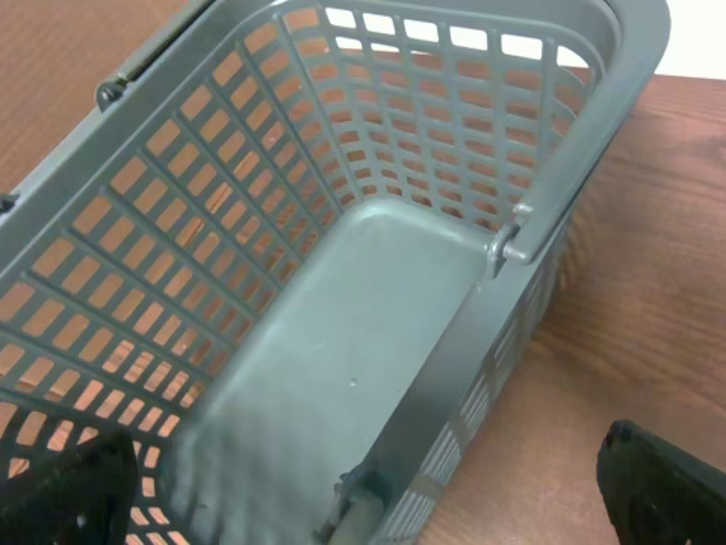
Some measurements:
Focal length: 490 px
the spot at 350,317 camera range:
47.7 cm.
direct distance the spot at 177,44–the spot at 670,342:
44.1 cm.
lens-to-spot at 103,90 distance:
30.9 cm.
the spot at 563,44 depth from viewpoint:
25.8 cm.
Distance (the spot at 115,308, the spot at 563,44):
34.2 cm.
